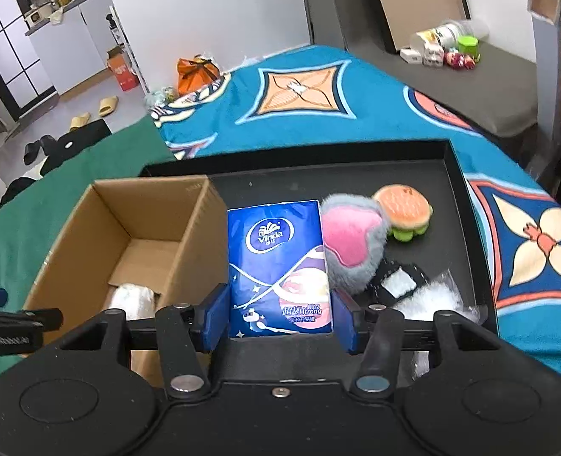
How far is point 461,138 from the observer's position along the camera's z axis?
0.36m

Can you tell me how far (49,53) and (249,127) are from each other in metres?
2.57

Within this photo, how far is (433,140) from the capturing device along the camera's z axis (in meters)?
0.33

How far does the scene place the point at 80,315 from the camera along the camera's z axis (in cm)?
27.9

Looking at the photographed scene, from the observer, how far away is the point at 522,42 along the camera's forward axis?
0.55 meters

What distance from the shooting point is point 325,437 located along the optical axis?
4.4 cm

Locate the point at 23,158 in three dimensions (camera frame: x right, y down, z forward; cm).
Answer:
(-189.2, -49.0, 171.6)

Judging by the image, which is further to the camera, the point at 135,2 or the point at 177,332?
the point at 135,2

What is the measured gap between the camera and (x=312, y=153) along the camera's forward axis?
37.5 cm

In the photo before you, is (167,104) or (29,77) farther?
(29,77)

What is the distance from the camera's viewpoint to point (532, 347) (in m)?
0.20

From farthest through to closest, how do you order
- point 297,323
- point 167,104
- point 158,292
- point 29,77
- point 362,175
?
point 29,77 → point 167,104 → point 362,175 → point 158,292 → point 297,323

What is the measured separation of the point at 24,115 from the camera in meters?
2.30

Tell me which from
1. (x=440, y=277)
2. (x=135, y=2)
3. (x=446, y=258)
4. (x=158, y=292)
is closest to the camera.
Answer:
(x=440, y=277)

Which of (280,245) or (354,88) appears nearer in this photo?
(280,245)

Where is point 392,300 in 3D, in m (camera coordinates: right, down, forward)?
(0.095, 0.062, 0.252)

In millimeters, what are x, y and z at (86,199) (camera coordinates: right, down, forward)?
(-210, -29, 296)

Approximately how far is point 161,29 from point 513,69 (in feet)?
4.77

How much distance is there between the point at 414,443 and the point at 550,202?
0.39 metres

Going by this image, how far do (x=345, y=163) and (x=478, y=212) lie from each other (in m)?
0.17

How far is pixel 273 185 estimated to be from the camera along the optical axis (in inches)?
15.27

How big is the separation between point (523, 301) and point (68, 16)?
292.0cm

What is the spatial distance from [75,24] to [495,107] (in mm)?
2751
